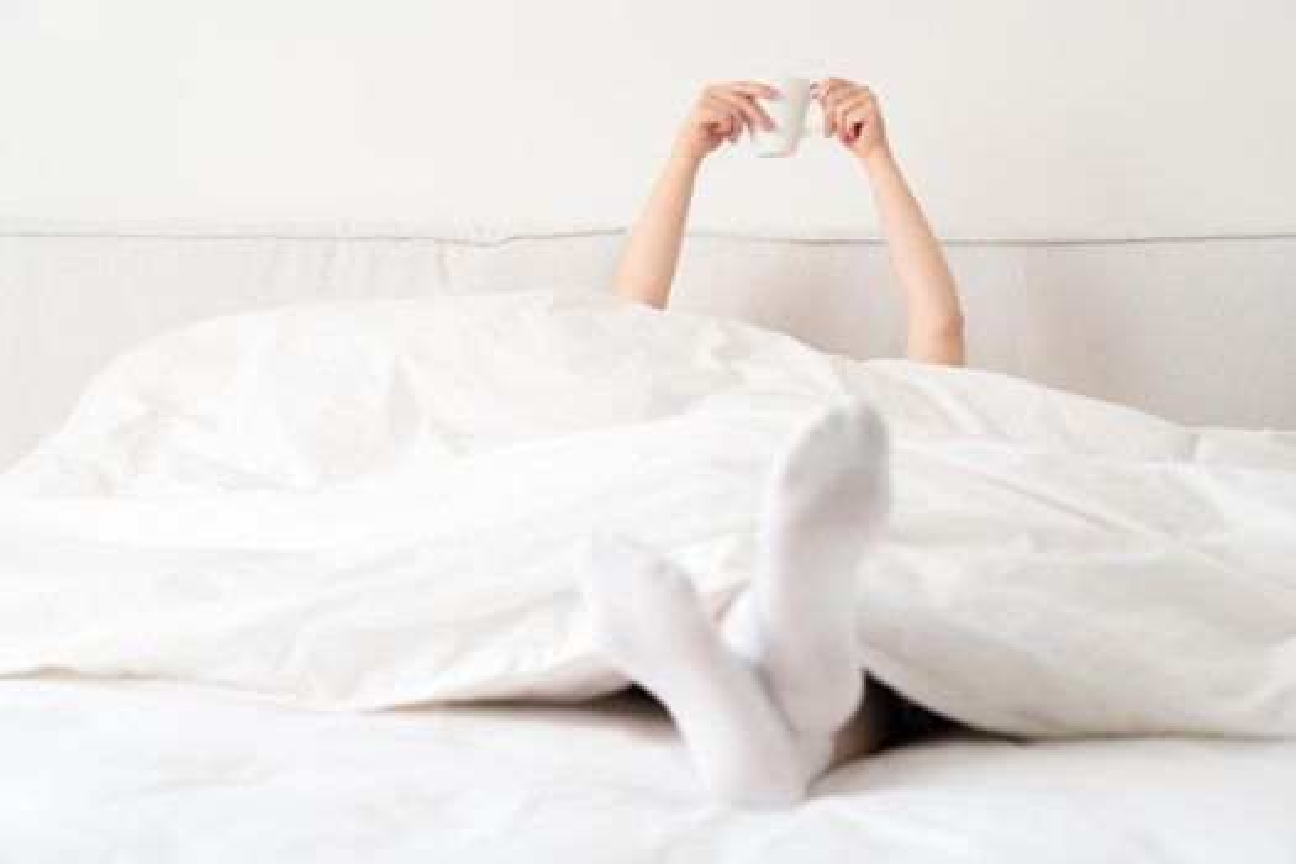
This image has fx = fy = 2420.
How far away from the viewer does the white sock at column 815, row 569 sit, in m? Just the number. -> 1.75
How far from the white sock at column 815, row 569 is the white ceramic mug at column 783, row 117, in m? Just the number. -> 1.09
